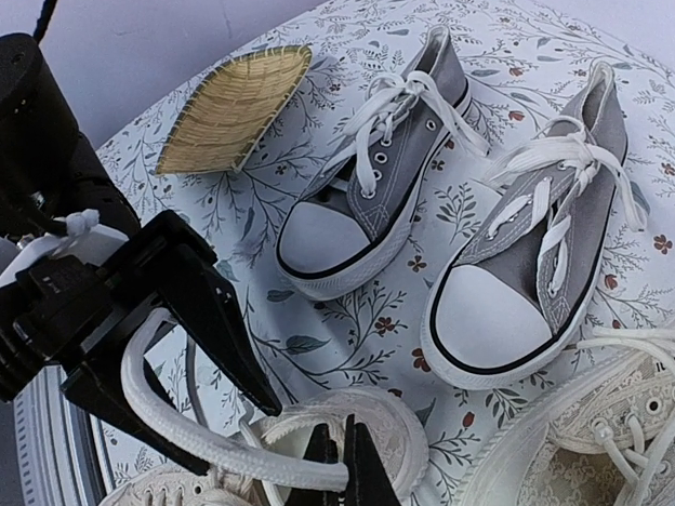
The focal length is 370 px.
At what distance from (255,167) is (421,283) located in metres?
0.210

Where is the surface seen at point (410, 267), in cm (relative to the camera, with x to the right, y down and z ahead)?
(5.1, 1.0, 25.7)

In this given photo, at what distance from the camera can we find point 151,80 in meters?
0.569

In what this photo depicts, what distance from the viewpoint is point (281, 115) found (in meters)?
0.395

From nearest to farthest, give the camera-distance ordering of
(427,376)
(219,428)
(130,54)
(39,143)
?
(39,143) → (427,376) → (219,428) → (130,54)

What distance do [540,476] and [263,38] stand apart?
645mm

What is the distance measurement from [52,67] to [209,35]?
295 mm

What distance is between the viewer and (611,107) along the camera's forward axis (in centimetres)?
20.8

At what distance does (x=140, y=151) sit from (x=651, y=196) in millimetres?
598

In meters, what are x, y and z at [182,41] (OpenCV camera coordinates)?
(-0.277, -0.377, 0.544)

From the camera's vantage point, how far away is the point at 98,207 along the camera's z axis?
0.162 meters

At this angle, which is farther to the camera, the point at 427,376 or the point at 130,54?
the point at 130,54

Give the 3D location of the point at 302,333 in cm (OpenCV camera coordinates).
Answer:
(-2.5, 5.7, 25.7)

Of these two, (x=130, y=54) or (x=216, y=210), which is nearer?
(x=216, y=210)

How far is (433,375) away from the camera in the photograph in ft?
0.707

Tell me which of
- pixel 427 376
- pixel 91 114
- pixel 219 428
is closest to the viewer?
pixel 427 376

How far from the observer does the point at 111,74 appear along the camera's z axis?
0.521 meters

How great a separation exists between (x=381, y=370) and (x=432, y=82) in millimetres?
200

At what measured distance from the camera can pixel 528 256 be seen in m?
0.185

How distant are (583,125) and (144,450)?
394mm

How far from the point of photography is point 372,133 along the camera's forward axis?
0.249 meters

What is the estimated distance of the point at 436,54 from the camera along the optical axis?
274 millimetres
